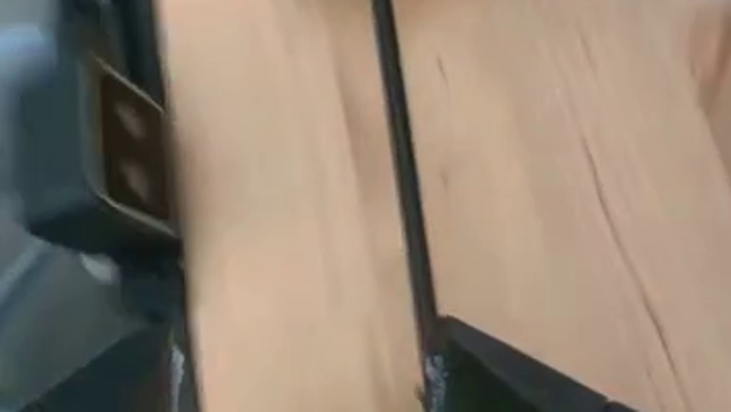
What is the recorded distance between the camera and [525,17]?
206 millimetres

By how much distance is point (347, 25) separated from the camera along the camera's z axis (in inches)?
8.43

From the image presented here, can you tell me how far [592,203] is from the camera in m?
0.190

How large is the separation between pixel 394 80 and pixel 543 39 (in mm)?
43

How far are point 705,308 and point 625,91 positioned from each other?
6.0 centimetres

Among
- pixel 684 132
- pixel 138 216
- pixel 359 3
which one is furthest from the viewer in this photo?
pixel 359 3

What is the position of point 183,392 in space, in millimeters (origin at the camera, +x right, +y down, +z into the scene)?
(-54, 56, 191)

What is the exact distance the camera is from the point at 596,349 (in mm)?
180

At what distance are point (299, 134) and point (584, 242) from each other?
3.38 inches

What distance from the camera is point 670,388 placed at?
17.5 cm

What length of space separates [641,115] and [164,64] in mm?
145

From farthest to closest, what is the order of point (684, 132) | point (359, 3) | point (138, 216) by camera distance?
point (359, 3), point (684, 132), point (138, 216)

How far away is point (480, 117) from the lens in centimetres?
20.0

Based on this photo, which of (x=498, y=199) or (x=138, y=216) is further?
(x=498, y=199)

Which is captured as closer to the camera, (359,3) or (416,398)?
(416,398)

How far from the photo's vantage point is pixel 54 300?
3.155ft

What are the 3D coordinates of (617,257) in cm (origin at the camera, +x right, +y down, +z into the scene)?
(6.3, 1.3, 18.5)

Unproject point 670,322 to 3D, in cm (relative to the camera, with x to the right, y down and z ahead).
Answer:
(7.4, 2.9, 17.9)

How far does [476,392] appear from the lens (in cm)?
9.0

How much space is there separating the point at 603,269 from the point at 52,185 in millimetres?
143

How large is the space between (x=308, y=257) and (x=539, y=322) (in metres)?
0.065

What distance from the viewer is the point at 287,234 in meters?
0.199

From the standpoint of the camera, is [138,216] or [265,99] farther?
[265,99]
